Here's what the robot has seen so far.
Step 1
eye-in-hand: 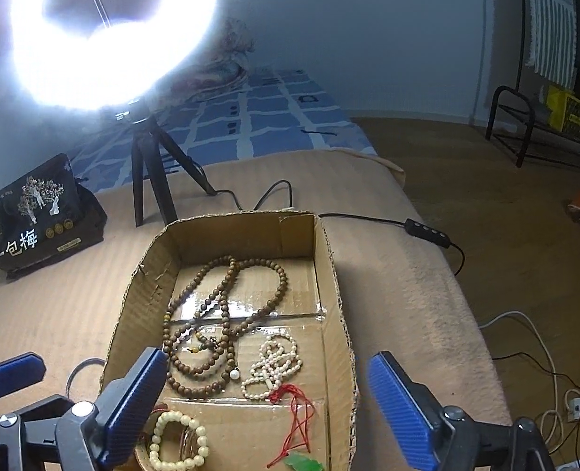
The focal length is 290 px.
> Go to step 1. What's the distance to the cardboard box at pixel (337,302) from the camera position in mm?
Around 208 mm.
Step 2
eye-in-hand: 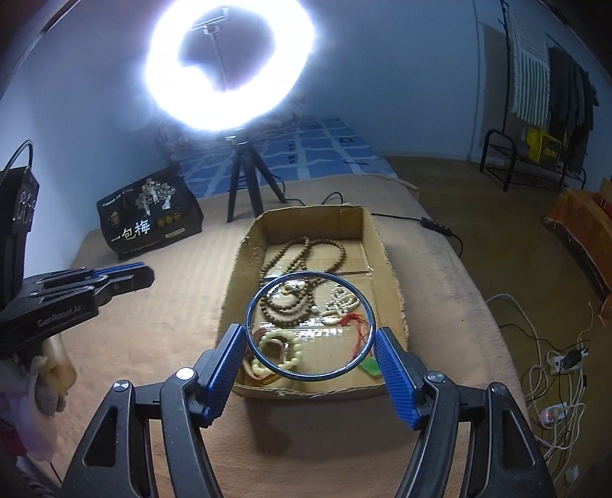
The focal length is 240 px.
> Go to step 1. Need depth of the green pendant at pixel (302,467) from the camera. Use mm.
Around 159 mm.
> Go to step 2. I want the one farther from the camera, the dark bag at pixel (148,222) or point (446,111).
Point (446,111).
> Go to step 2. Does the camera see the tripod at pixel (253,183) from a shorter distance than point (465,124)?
Yep.
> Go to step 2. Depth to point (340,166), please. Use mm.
Around 652 mm.
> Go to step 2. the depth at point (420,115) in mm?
Around 1342 mm.
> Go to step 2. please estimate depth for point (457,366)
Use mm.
Around 213 mm.
